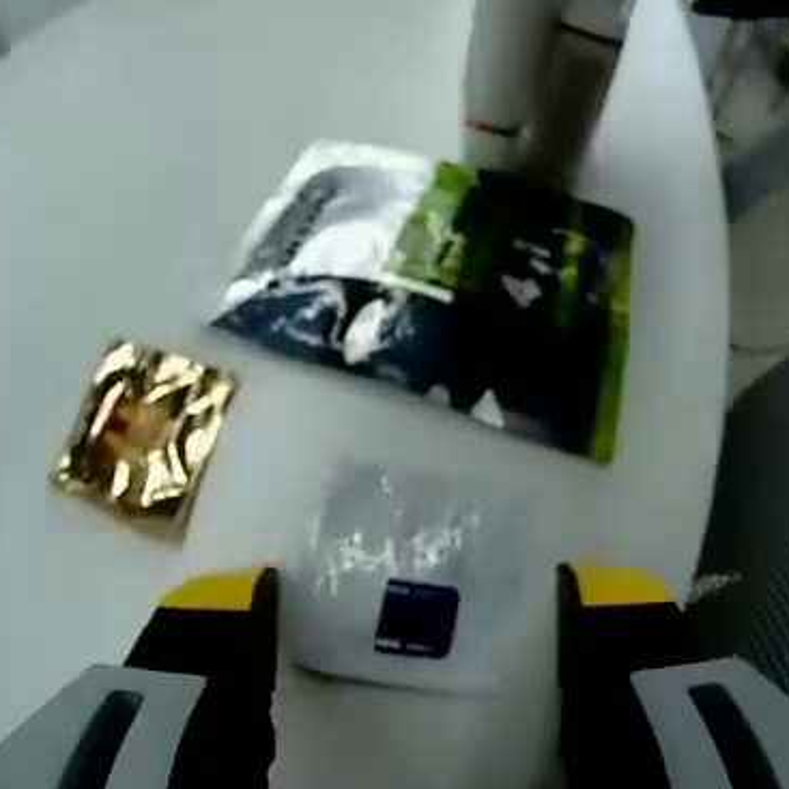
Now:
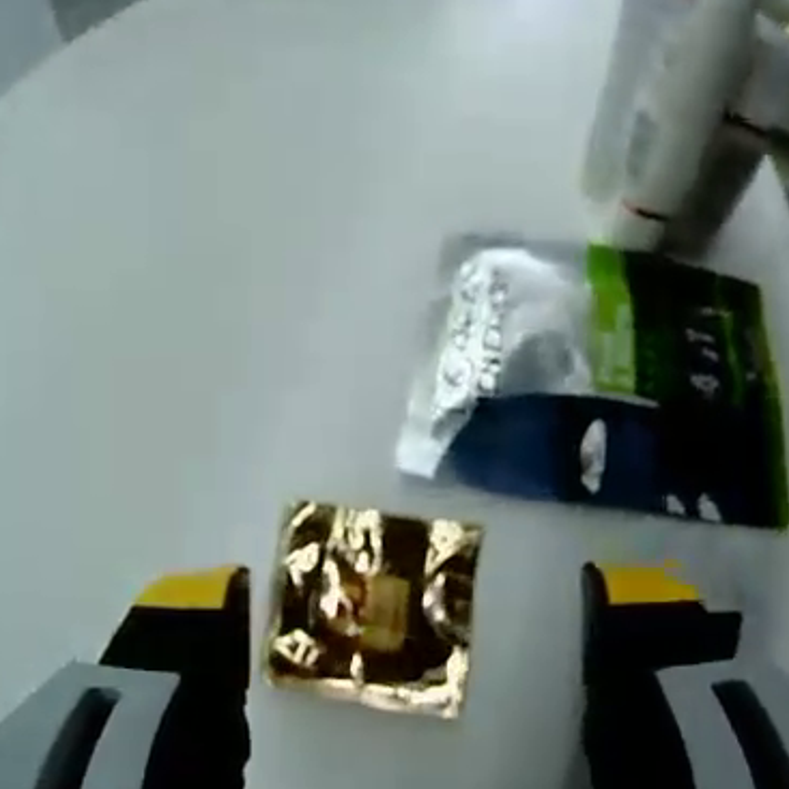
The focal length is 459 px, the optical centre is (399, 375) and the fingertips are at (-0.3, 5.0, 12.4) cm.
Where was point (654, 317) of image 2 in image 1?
[477, 222]
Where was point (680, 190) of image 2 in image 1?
[510, 100]
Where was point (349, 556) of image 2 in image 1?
[130, 385]
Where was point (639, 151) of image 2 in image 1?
[468, 65]
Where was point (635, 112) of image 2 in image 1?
[470, 32]
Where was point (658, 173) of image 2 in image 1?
[482, 83]
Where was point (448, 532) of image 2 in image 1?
[214, 376]
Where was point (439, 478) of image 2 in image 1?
[227, 334]
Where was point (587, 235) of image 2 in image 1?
[446, 155]
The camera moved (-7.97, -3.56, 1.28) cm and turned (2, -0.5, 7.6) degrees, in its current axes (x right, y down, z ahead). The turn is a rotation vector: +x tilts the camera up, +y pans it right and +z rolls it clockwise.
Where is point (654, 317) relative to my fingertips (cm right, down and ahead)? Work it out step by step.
Match in image 1: (477, 222)
Lens distortion: too large to triangulate
Depth by eye: about 17.0 cm
Right of the camera: about 10.7 cm
Down from the camera: about -2.5 cm
From the fingertips = (right, down, depth) - fingertips = (10.7, -2.5, 17.0) - (-0.3, 5.0, 12.4) = (11.0, -7.5, 4.6) cm
Is that point where the fingertips would close? no
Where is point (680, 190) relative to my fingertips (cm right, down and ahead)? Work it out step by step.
Match in image 1: (510, 100)
Lens distortion: too large to triangulate
Depth by eye: about 14.4 cm
Right of the camera: about 11.0 cm
Down from the camera: about -7.3 cm
From the fingertips = (right, down, depth) - fingertips = (11.0, -7.3, 14.4) - (-0.3, 5.0, 12.4) = (11.3, -12.3, 2.0) cm
Is that point where the fingertips would close? no
